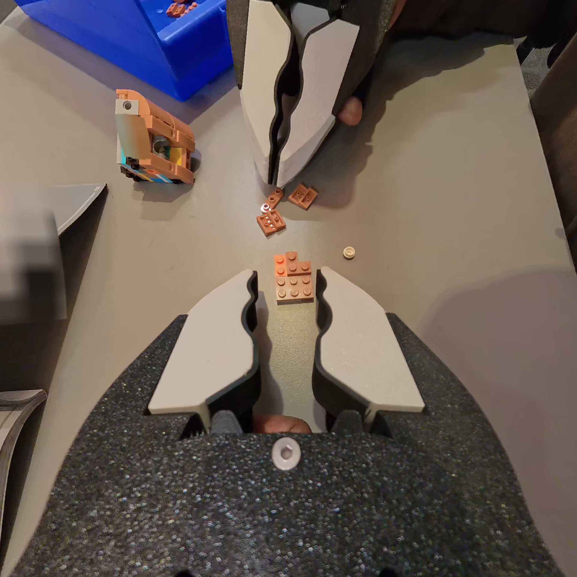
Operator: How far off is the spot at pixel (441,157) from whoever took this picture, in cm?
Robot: Somewhere near 19.8 cm.
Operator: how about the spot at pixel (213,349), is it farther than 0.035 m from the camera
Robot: yes
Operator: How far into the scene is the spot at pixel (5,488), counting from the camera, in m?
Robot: Maybe 0.121 m.
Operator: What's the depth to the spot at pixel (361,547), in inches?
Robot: About 1.5 in.
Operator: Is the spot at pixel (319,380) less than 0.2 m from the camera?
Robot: yes
